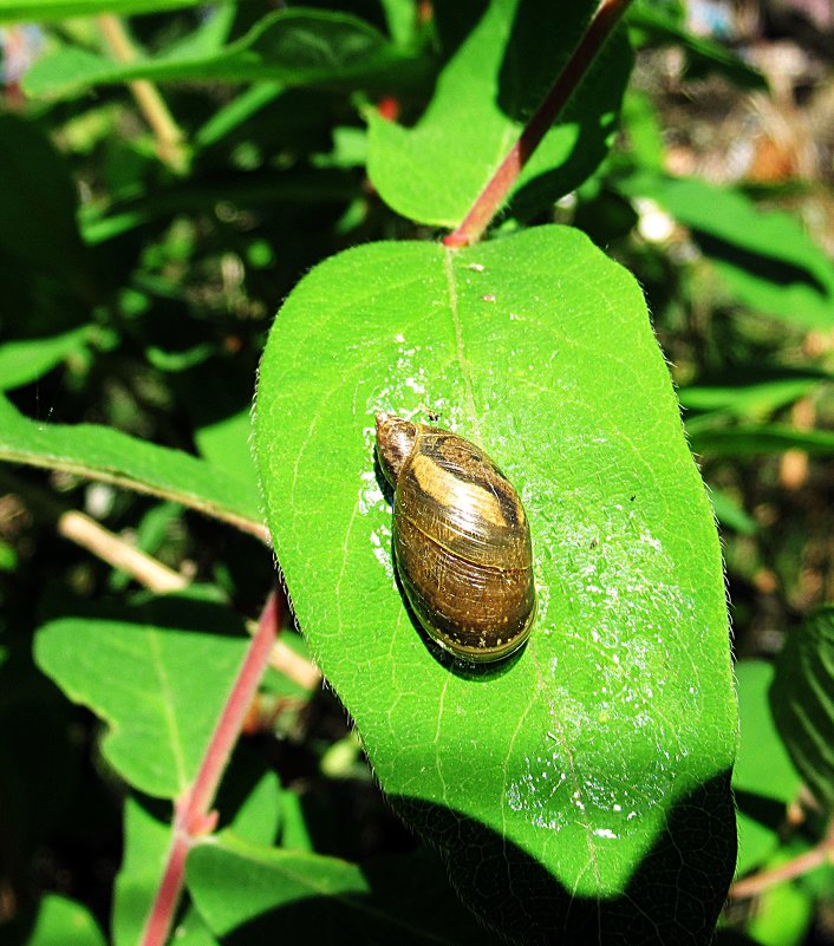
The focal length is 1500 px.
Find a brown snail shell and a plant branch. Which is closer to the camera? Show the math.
Brown snail shell: at (457, 541), depth ≈ 10.2 cm
Plant branch: at (147, 97), depth ≈ 17.9 cm
Depths: 10.2 < 17.9
Closer: brown snail shell
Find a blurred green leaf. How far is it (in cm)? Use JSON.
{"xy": [247, 57], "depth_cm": 12.3}
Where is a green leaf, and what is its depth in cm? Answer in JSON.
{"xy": [604, 575], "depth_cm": 9.7}
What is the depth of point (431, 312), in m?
0.11
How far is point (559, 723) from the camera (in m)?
0.10
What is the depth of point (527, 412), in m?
0.10
